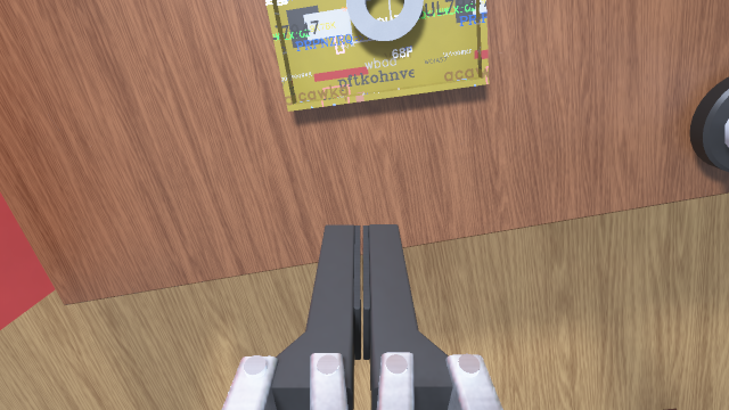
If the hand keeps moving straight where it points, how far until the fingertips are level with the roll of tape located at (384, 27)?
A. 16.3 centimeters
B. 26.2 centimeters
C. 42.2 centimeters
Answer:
B
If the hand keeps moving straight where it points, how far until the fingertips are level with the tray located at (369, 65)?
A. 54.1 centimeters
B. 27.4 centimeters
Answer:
B
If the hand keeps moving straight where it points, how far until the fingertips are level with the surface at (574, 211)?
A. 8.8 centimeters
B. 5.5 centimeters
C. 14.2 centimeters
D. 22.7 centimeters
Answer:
D
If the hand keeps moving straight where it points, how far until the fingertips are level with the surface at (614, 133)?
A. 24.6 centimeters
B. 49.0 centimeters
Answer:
A
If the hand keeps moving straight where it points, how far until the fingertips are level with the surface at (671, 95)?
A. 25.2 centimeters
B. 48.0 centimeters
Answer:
A
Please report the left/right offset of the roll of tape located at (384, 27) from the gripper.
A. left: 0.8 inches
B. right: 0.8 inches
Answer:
B
